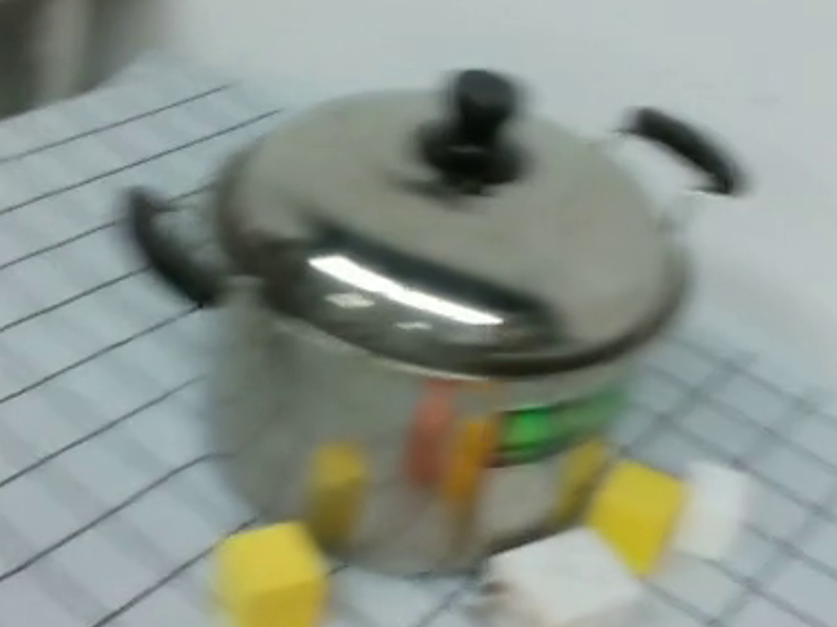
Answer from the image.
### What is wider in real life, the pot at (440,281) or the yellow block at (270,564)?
the pot

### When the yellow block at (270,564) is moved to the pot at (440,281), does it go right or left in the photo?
right

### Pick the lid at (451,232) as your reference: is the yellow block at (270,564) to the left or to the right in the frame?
left

